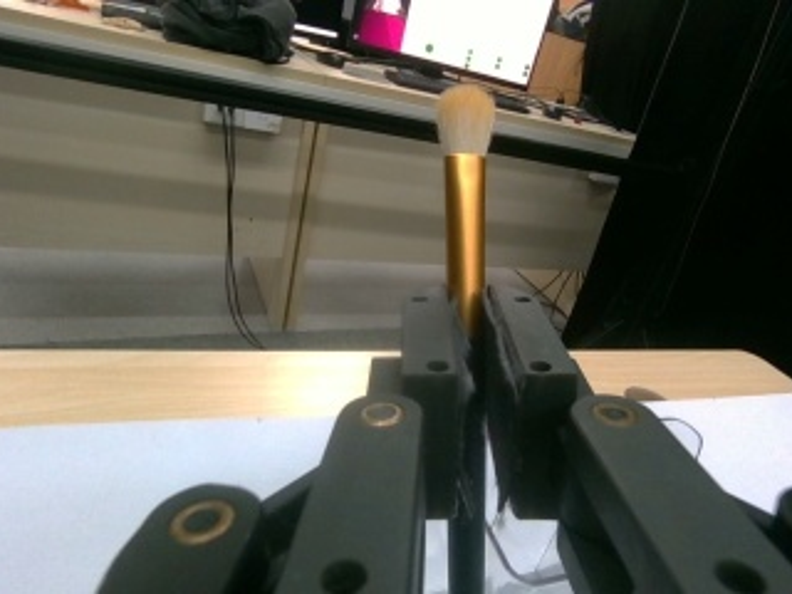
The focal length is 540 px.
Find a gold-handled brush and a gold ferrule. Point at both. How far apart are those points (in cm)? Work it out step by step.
Gold-handled brush: pixel (464, 105), depth ≈ 9.2 cm
Gold ferrule: pixel (464, 167), depth ≈ 9.1 cm
Offset in the image plane ≈ 1.1 cm
Depth offset = 9.2 - 9.1 = 0.1 cm
Distance = √(offset in the image plane² + depth offset²) = √(1.1² + 0.1²) = 1.1 cm
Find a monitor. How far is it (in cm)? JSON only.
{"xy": [476, 38], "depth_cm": 170.7}
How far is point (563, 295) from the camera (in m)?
2.098
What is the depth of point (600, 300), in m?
1.510
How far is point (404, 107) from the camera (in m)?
1.259
